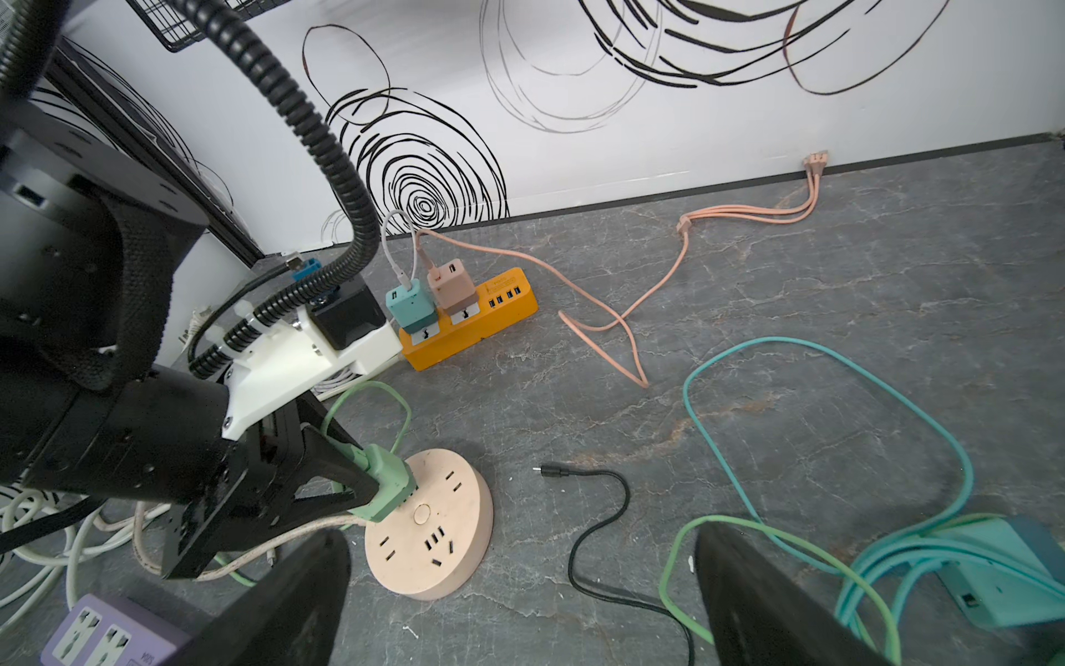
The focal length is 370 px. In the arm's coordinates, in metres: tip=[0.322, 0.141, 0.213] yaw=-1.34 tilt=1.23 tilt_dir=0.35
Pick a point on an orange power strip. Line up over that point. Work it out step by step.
Orange power strip: at (469, 329)
Spot straight below the gripper: (616, 631)
Offset right in the picture ~ -0.112 m
Offset up in the picture ~ 0.251 m
Picture right, in the arm's axes = (cos(yaw), sin(yaw)) = (cos(-1.34), sin(-1.34)) = (0.229, -0.973)
Picture up, in the arm's axes = (-sin(yaw), cos(yaw)) = (0.973, 0.229)
Move = offset right * picture right + offset up * picture up = -0.112 * (0.229, -0.973) + 0.251 * (0.973, 0.229) = (0.219, 0.166) m
Goal = tip + move = (0.322, 0.141) + (0.219, 0.166) = (0.541, 0.307) m
Distance to move = sqrt(0.219**2 + 0.166**2) = 0.275 m
Lined up to begin with (within 0.02 m)? 0.275 >= 0.02, so no
